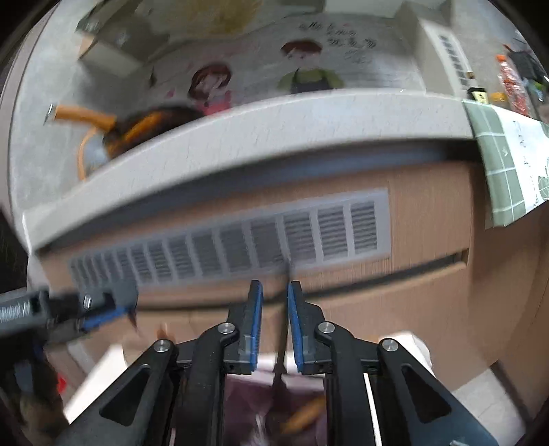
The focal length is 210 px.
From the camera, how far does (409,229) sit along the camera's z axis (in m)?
0.221

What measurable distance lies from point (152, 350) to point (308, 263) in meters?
0.197

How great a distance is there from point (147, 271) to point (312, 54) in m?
0.913

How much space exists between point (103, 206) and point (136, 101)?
87.4cm

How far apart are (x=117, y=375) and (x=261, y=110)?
1.588 feet

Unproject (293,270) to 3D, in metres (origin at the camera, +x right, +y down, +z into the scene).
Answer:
(0.024, 0.043, 0.245)

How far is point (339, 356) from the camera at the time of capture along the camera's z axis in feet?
0.221

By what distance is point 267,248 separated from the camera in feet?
0.791

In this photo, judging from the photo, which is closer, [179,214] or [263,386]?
[263,386]

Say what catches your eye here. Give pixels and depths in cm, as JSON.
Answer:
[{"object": "thin dark utensil handle", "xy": [282, 329], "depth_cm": 26.9}]

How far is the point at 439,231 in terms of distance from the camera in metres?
0.217

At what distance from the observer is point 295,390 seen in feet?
0.430

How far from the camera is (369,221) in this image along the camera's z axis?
0.223 metres

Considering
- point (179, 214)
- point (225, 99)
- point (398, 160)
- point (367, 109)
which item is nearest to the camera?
point (367, 109)

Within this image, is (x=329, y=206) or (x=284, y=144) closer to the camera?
(x=284, y=144)

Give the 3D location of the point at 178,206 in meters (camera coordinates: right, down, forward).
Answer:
(-0.114, -0.032, 0.238)

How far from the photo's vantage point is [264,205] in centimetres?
22.9

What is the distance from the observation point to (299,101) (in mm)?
174
